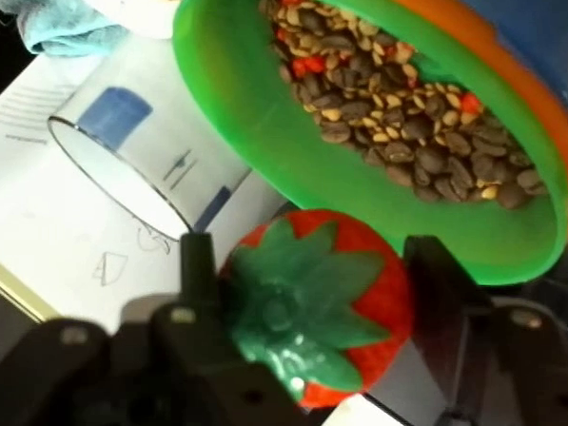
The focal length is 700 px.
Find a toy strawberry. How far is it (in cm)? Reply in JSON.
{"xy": [320, 309], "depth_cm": 14.1}
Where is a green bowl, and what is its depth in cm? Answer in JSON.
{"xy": [505, 242], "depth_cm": 20.4}
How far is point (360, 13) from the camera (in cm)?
14.1
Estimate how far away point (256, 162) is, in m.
0.233
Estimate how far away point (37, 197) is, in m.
0.294
